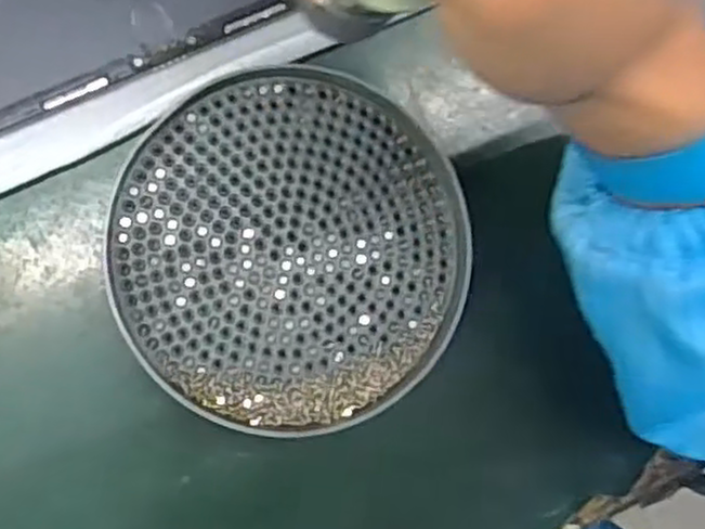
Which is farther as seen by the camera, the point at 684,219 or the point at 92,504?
the point at 92,504

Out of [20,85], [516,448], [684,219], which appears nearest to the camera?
[684,219]

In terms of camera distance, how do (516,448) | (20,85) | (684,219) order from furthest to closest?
(516,448) > (20,85) > (684,219)

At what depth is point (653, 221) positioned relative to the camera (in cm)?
20.2

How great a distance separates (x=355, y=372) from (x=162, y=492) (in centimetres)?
7.3

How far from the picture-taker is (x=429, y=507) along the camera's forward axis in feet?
0.917

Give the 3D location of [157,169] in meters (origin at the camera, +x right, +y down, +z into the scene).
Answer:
(-0.061, -0.030, 0.255)

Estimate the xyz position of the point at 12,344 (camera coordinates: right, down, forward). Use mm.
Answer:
(-108, 25, 258)

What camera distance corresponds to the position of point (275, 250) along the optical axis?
26.2 centimetres

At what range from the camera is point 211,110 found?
0.259m

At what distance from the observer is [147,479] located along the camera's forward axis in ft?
0.861

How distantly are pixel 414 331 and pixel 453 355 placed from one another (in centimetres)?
2.2

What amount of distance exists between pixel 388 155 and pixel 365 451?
0.329ft

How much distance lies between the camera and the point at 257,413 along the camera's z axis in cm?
25.6

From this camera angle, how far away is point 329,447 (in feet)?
0.908

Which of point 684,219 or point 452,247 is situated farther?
point 452,247

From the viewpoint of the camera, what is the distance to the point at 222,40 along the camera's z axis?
26.1cm

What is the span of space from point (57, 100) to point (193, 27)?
0.048m

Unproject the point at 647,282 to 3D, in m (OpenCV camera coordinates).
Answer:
(0.072, 0.004, 0.203)

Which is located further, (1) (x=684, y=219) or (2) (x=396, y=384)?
(2) (x=396, y=384)

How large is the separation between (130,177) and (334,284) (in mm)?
73

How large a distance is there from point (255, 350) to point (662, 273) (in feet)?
0.410

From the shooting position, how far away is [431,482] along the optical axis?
0.920 ft
